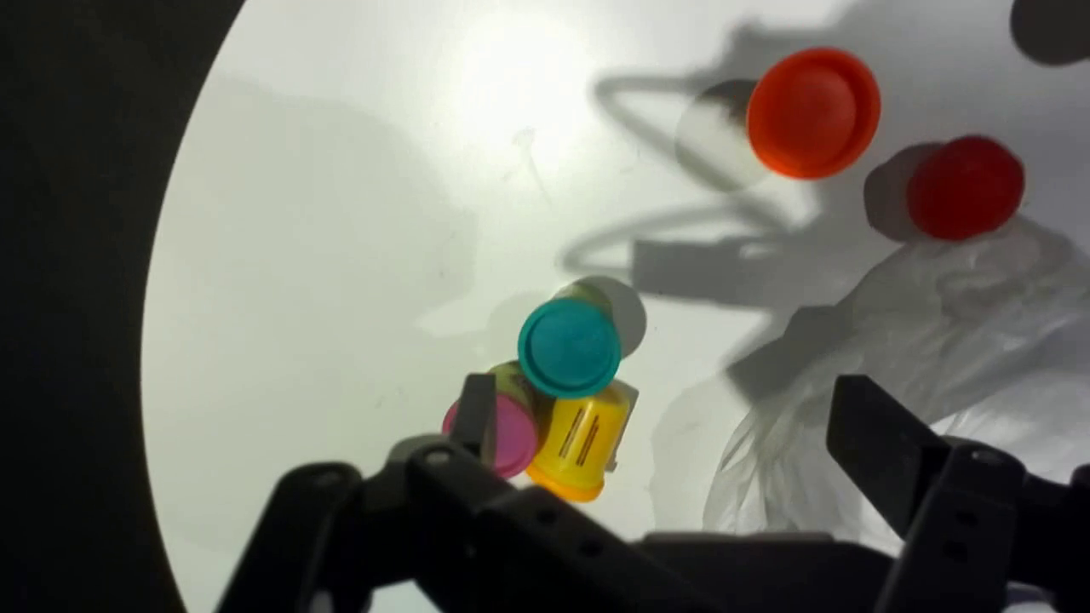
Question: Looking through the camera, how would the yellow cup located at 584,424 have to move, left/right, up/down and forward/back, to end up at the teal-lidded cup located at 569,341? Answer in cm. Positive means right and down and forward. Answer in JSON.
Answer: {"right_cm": -0.9, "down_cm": -4.5, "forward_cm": -2.4}

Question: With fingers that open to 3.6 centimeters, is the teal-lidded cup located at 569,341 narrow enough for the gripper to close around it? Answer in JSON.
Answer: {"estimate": false}

